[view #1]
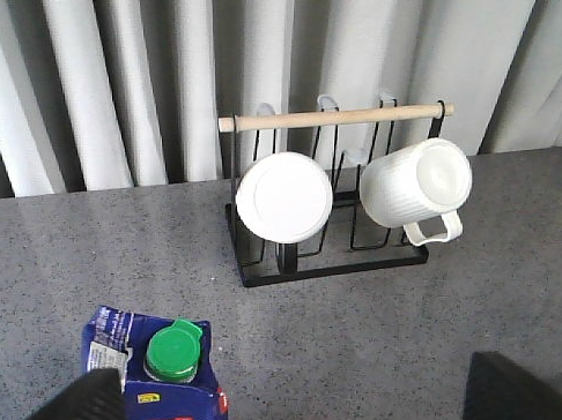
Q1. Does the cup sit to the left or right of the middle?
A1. right

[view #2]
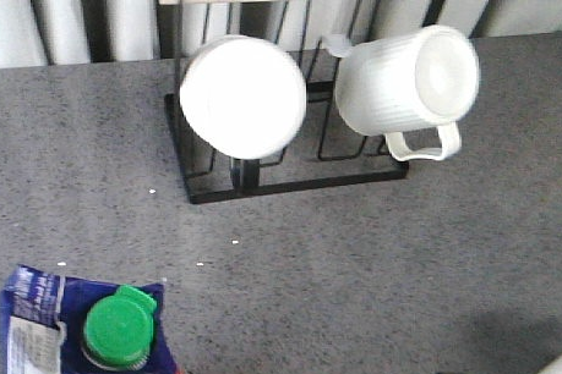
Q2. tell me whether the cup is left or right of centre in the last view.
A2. right

